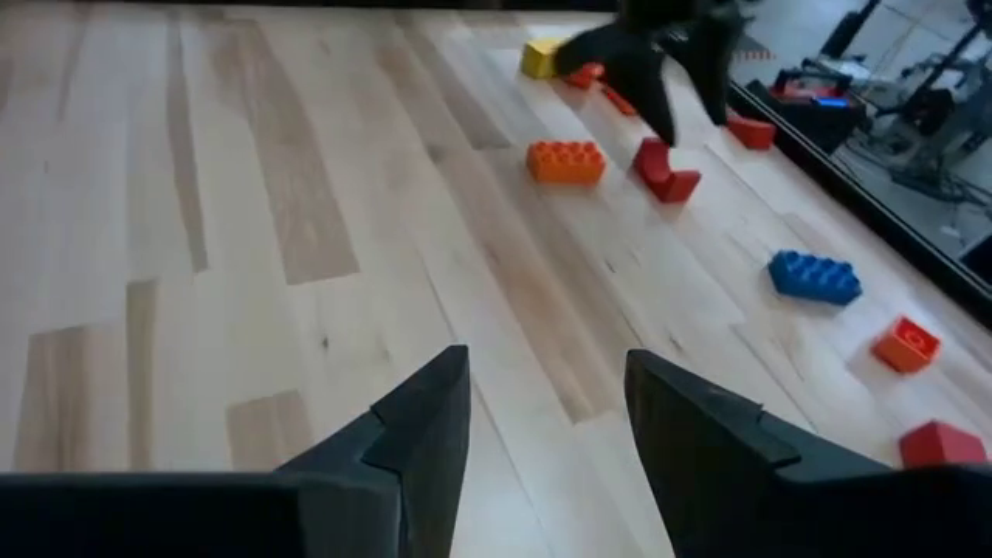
Prompt: Turning the picture a quarter turn counterclockwise, is the small square orange plastic brick @ 563,161 then below or above the blue block @ 811,278?
Response: below

Prompt: Which would survive longer if the image were gradually cropped from the right: the blue block @ 811,278 or the small square orange plastic brick @ 563,161?
Response: the small square orange plastic brick

